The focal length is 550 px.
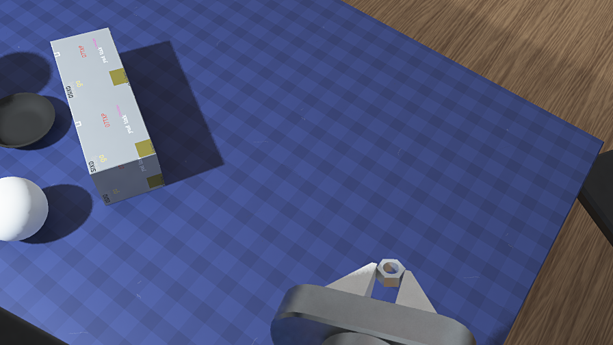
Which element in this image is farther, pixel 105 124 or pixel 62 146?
pixel 62 146

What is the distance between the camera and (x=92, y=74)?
625 mm

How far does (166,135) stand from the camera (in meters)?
0.671

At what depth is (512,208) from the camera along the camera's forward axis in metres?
0.654

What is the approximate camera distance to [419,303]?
0.370 metres

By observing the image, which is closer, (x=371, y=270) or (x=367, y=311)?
(x=367, y=311)

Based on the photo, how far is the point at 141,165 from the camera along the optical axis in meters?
0.582

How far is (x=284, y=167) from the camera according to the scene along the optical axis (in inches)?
25.99

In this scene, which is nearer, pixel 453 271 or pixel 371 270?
pixel 371 270

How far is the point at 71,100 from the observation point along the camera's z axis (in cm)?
60.3

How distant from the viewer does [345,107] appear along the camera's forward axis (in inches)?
28.19

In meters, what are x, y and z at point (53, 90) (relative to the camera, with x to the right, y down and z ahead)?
(-0.320, -0.103, 0.694)

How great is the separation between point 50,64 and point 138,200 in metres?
0.245

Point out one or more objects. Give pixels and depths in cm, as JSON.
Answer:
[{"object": "bowl", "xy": [24, 119], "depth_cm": 66.3}, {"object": "box", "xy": [107, 116], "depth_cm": 59.6}, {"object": "nut", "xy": [390, 278], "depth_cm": 40.8}]

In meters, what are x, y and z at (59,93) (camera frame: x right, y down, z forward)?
(-0.311, -0.100, 0.692)

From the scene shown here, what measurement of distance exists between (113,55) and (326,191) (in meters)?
0.296

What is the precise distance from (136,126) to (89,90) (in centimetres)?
7.4

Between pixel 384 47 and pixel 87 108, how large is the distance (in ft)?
1.340
